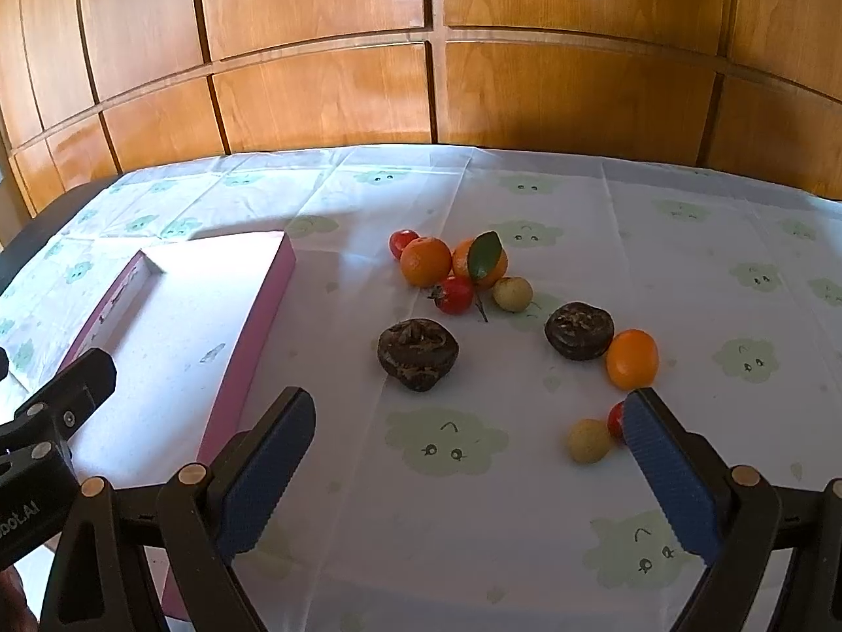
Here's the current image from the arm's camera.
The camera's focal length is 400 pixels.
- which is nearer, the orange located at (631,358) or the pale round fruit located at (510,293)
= orange
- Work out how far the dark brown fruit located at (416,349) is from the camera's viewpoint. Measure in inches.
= 9.2
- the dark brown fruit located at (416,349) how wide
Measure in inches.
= 1.8
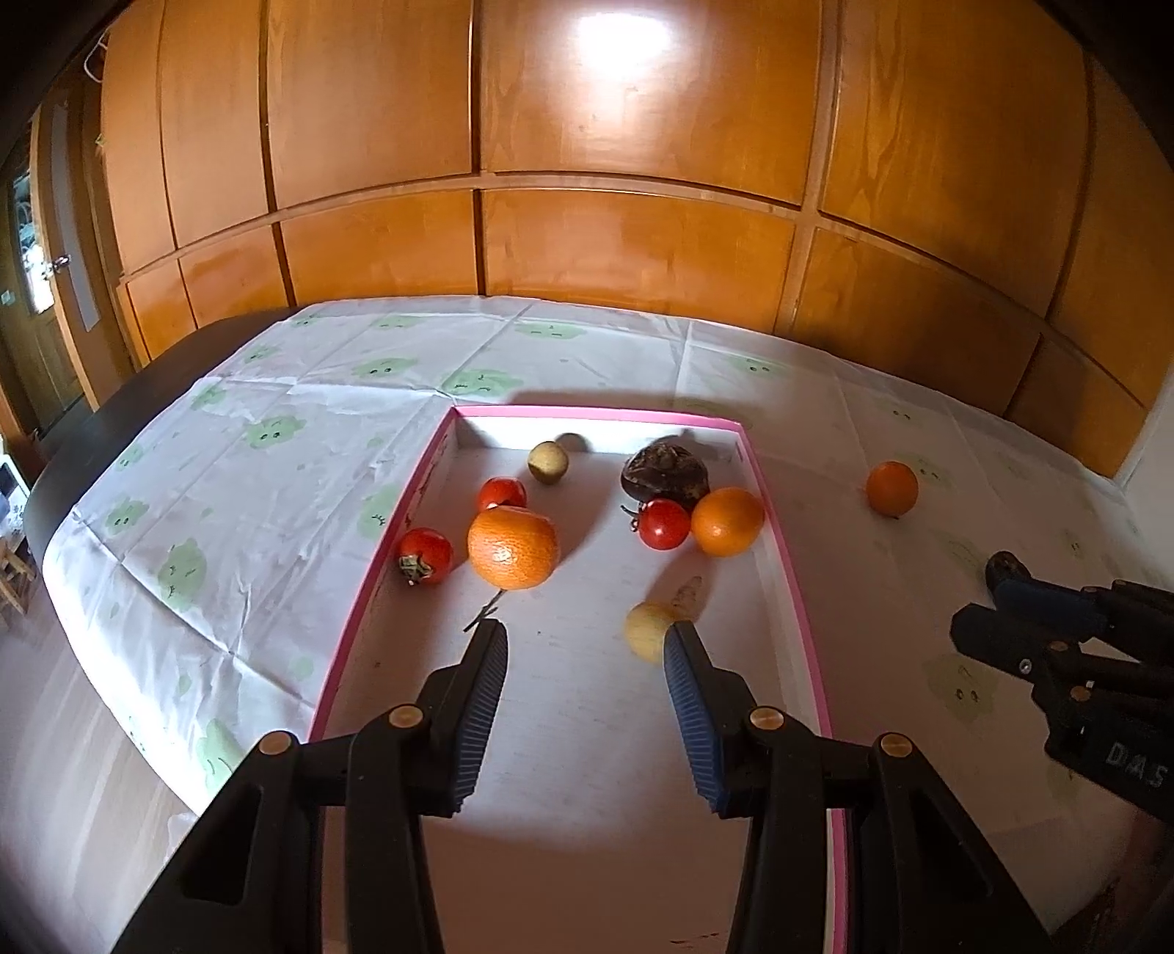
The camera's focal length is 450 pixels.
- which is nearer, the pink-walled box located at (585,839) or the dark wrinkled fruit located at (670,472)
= pink-walled box
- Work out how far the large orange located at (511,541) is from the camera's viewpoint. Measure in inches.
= 7.4
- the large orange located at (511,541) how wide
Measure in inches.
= 1.6
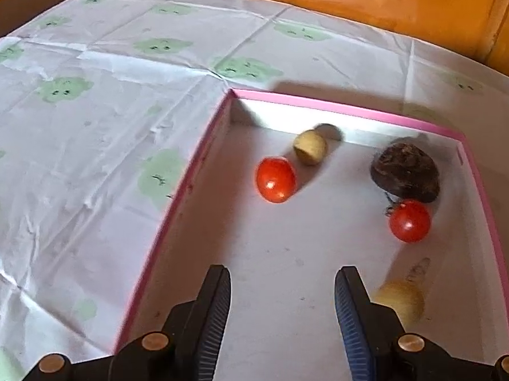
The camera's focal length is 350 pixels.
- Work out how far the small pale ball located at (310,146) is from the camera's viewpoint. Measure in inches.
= 9.2
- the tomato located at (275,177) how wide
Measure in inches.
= 1.0
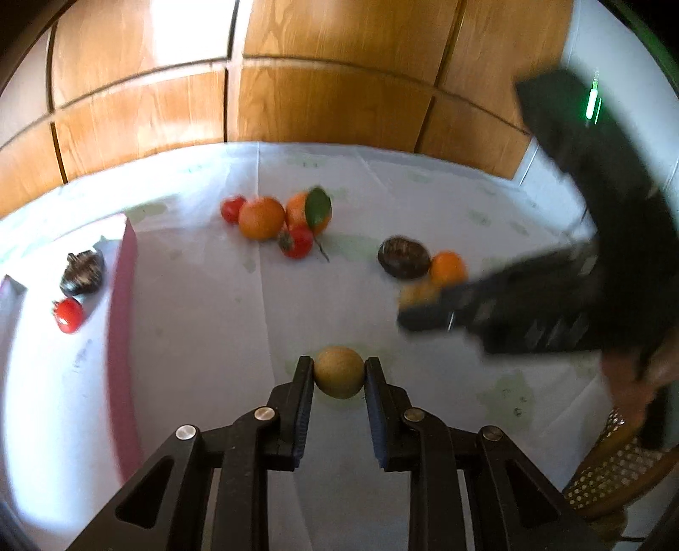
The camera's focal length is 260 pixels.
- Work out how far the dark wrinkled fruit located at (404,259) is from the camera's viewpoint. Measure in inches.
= 8.1
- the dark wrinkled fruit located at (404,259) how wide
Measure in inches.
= 1.8
